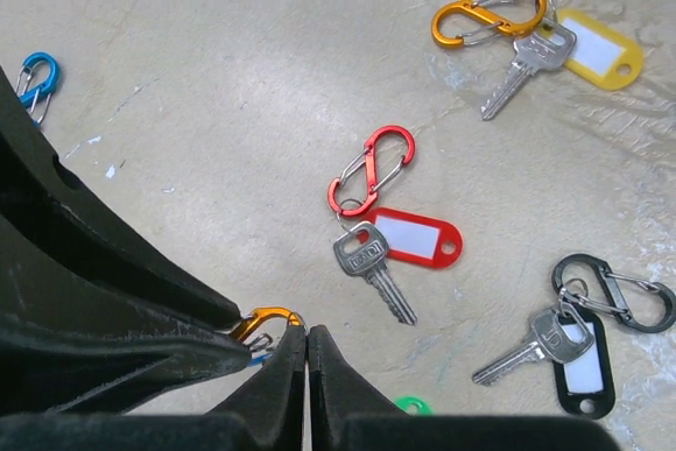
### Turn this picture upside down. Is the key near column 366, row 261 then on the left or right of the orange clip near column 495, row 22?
Right

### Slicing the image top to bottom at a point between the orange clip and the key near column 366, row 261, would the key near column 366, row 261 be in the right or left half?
Left

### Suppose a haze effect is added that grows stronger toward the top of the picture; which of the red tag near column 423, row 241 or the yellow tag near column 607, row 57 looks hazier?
The yellow tag

